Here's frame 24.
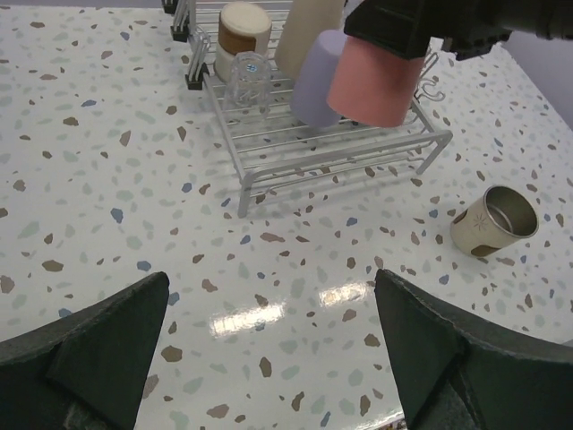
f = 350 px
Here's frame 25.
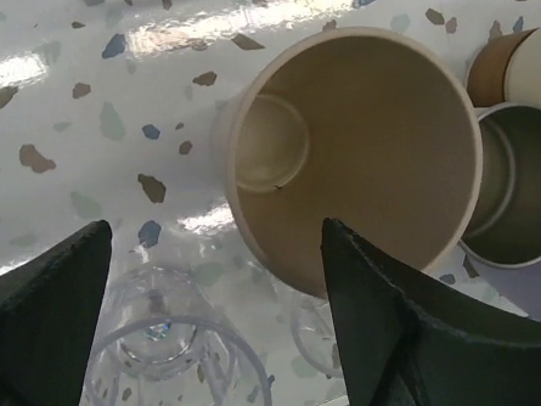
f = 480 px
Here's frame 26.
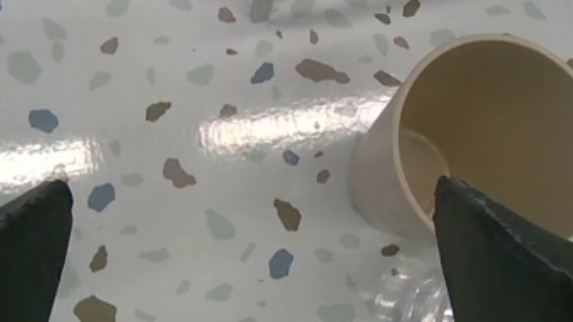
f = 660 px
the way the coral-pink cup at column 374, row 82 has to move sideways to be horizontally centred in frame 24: left.
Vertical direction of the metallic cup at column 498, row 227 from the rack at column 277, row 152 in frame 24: down
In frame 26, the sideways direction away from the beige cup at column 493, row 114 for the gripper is left.
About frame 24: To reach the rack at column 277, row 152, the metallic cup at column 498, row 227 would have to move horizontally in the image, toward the left.
